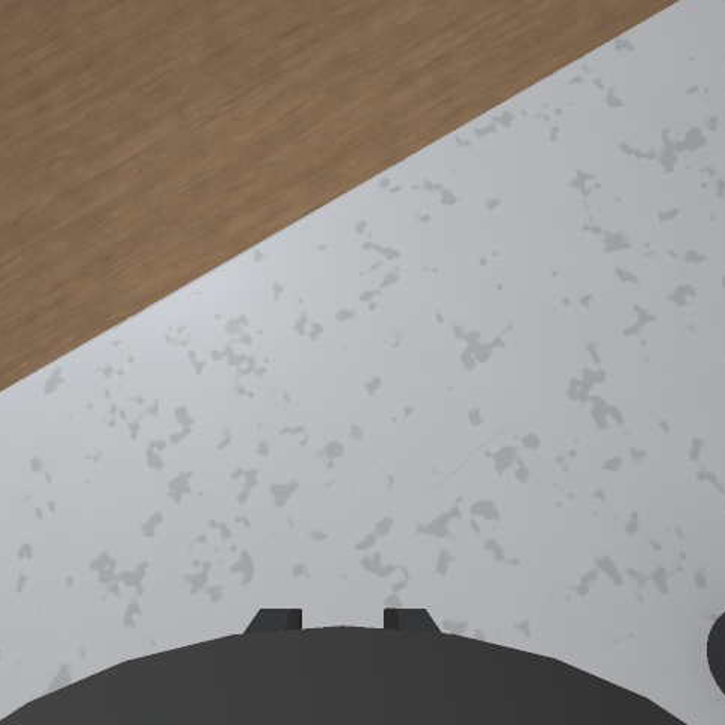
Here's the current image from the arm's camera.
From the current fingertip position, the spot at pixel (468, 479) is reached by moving 3 centimetres right, 1 centimetre up and 4 centimetres forward.
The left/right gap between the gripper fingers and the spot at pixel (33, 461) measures 9 centimetres left.
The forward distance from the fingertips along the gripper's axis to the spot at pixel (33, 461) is 6 centimetres.
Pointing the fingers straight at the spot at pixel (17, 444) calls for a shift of 10 centimetres left and 1 centimetre up.
